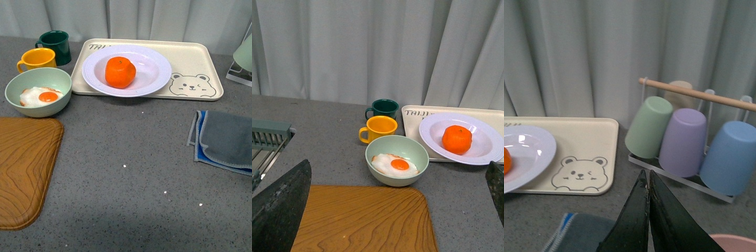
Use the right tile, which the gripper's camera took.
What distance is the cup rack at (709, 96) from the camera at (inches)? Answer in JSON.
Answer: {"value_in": 15.6}
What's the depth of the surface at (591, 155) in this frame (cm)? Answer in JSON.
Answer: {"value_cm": 49.1}
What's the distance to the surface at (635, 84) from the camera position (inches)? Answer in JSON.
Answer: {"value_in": 20.3}
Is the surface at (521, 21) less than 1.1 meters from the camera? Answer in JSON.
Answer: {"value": true}
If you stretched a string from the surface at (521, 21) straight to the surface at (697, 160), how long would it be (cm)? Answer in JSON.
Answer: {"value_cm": 47.3}
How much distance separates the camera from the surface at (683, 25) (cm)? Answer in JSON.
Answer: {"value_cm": 46.7}
